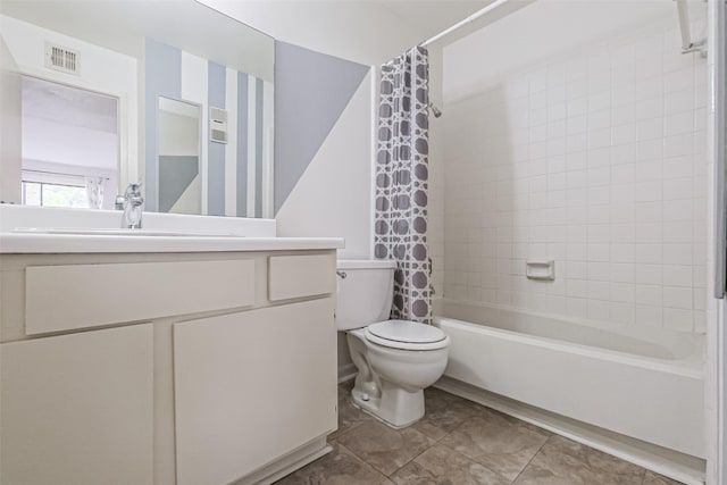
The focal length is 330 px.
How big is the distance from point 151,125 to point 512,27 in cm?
226

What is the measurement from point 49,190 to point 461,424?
5.96 feet

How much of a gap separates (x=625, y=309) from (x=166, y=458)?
6.88 feet

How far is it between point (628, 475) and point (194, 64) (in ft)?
7.53

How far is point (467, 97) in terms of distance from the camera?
2.41m

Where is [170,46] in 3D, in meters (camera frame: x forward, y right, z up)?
(1.36, -0.80, 0.82)

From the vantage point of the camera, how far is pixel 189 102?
1403 millimetres

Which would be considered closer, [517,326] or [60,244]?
[60,244]

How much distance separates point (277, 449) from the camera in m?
1.00

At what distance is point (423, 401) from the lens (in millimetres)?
1525

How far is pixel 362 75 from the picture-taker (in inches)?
80.1

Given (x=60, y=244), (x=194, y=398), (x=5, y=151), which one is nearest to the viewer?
(x=60, y=244)

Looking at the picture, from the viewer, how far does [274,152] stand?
5.45 ft

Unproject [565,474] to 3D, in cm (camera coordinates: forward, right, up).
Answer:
(113, 70, -80)

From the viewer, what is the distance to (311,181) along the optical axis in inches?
71.2

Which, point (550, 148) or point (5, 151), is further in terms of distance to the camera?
point (550, 148)

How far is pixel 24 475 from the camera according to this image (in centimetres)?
64

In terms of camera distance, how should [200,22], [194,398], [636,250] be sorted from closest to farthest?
[194,398] < [200,22] < [636,250]

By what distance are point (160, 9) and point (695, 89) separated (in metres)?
2.42

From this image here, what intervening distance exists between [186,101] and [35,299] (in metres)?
1.05

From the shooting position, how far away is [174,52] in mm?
1368

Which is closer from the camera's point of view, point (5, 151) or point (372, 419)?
point (5, 151)

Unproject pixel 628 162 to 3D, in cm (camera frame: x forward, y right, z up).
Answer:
(173, 140, 42)
